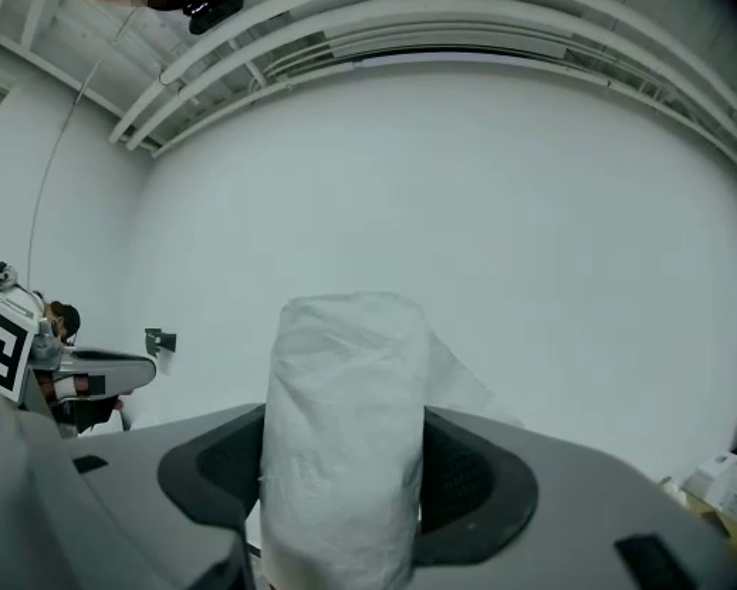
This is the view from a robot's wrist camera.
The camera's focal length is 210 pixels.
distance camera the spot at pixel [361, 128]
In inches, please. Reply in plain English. The depth of the spot at pixel [361, 128] is 30.4in.
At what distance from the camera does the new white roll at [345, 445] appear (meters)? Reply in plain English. In this image, the depth of the new white roll at [345, 445] is roughly 0.075m.
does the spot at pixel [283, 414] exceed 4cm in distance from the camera Yes
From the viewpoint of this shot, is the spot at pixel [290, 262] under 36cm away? No
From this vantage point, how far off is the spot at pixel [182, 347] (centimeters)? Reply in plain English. The distance between the lens and the spot at pixel [182, 347] is 78.7cm.
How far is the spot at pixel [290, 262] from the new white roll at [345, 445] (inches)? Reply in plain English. Measured in 3D, the distance from the spot at pixel [290, 262] to the new white roll at [345, 445] is 28.5in.
